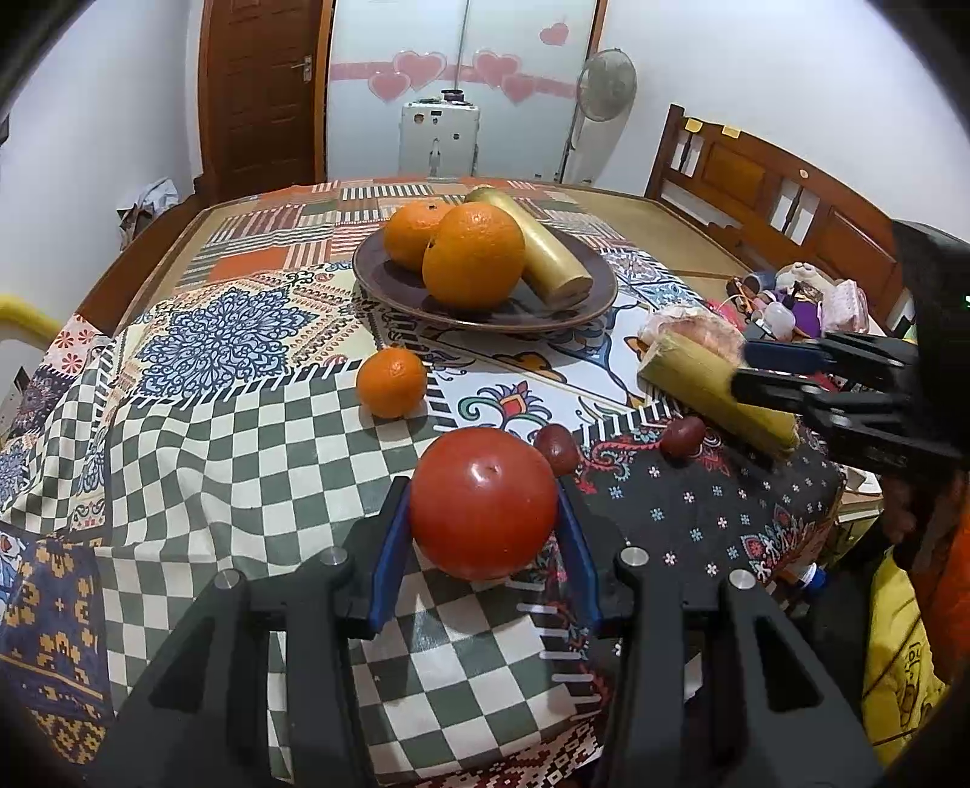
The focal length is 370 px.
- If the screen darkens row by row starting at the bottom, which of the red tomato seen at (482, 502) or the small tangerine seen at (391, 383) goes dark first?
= the red tomato
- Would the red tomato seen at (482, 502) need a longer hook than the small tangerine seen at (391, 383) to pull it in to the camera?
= no
